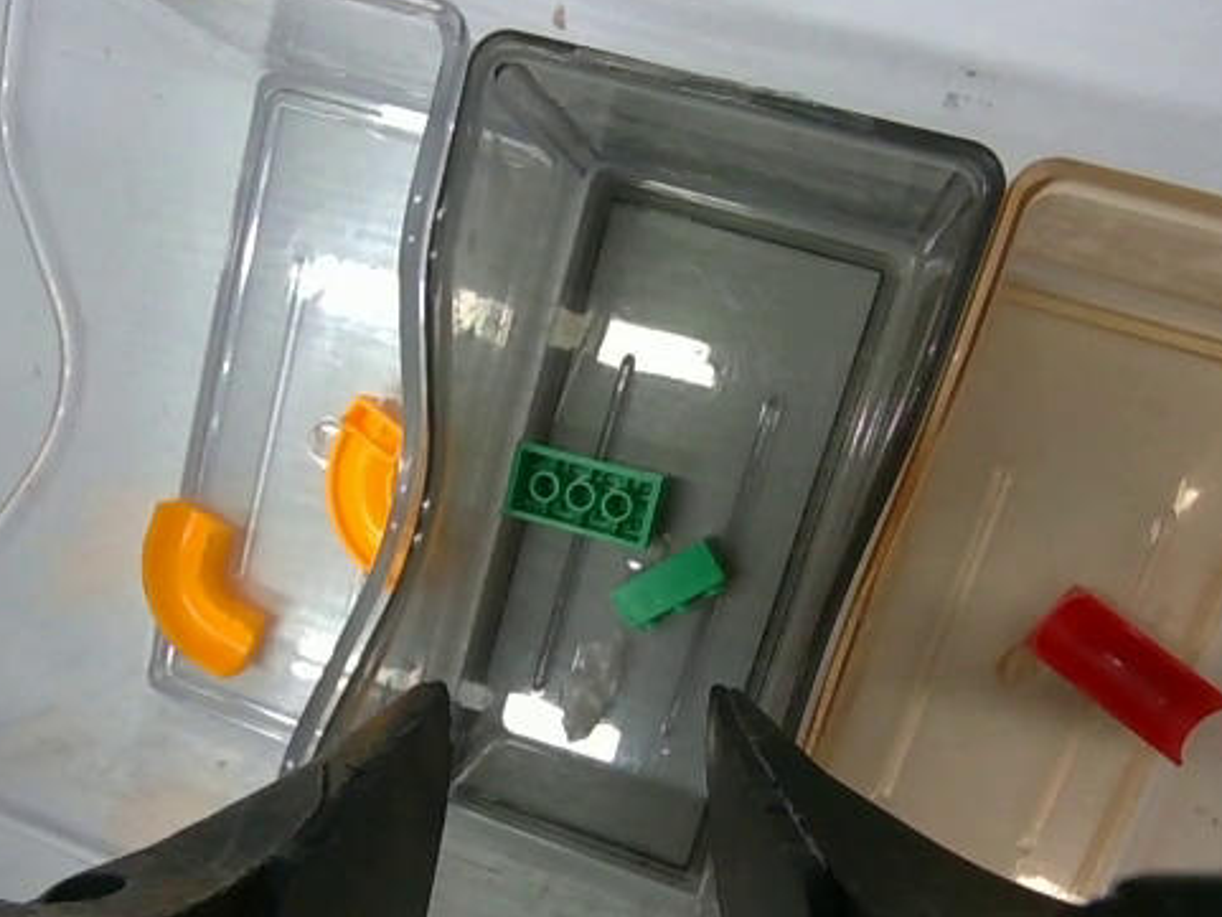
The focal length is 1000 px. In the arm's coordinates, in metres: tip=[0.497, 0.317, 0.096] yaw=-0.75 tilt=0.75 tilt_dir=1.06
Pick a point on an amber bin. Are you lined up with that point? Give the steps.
Amber bin: at (1200, 417)
Spot straight below the gripper: (661, 625)
Offset right in the picture: about 0.106 m
Offset up in the picture: about 0.045 m
Picture right, in the arm's axes = (cos(yaw), sin(yaw)) = (cos(-0.75), sin(-0.75)) = (0.732, -0.682)
Picture up, in the arm's axes = (-sin(yaw), cos(yaw)) = (0.682, 0.732)
Move = offset right * picture right + offset up * picture up = 0.106 * (0.732, -0.682) + 0.045 * (0.682, 0.732) = (0.108, -0.039) m
New position = tip + move = (0.497, 0.317) + (0.108, -0.039) = (0.605, 0.278) m
Length of the move = sqrt(0.108^2 + (-0.039)^2) = 0.115 m
Lined up (within 0.02 m)? 0.115 >= 0.02, so no
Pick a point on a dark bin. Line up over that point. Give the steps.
Dark bin: at (793, 290)
Spot straight below the gripper: (661, 625)
Offset right in the picture: about 0.026 m
Offset up in the picture: about 0.071 m
Picture right, in the arm's axes = (cos(yaw), sin(yaw)) = (cos(-0.75), sin(-0.75)) = (0.732, -0.682)
Picture up, in the arm's axes = (-sin(yaw), cos(yaw)) = (0.682, 0.732)
Move = offset right * picture right + offset up * picture up = 0.026 * (0.732, -0.682) + 0.071 * (0.682, 0.732) = (0.067, 0.034) m
New position = tip + move = (0.497, 0.317) + (0.067, 0.034) = (0.564, 0.351) m
Length of the move = sqrt(0.067^2 + 0.034^2) = 0.075 m
Already lined up (within 0.02 m)? 0.075 >= 0.02, so no
